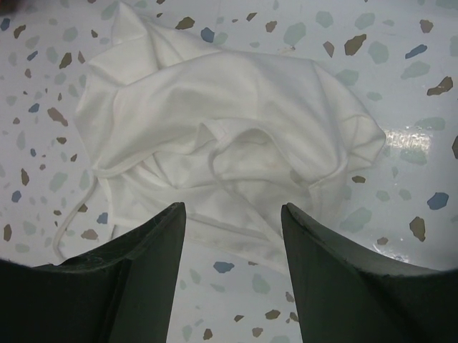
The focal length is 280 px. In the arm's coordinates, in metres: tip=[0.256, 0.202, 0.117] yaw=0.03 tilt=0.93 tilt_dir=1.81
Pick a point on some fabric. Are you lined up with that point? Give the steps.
Fabric: pixel (234, 135)
Going straight down, the gripper lands at: (262, 199)
Offset right in the image ≈ -0.015 m
Offset up in the image ≈ 0.048 m
Image right, in the arm's axes = (cos(yaw), sin(yaw)) = (cos(0.03), sin(0.03)) = (1.000, 0.030)
Image up, in the arm's axes = (-sin(yaw), cos(yaw)) = (-0.030, 1.000)
Move = offset right × image right + offset up × image up = -0.015 × (1.000, 0.030) + 0.048 × (-0.030, 1.000) = (-0.016, 0.048) m
New position = tip + move = (0.256, 0.202) + (-0.016, 0.048) = (0.240, 0.250) m
Distance to move = √((-0.016)² + 0.048²) = 0.051 m
Lined up (within 0.02 m)? 0.051 ≥ 0.02, so no
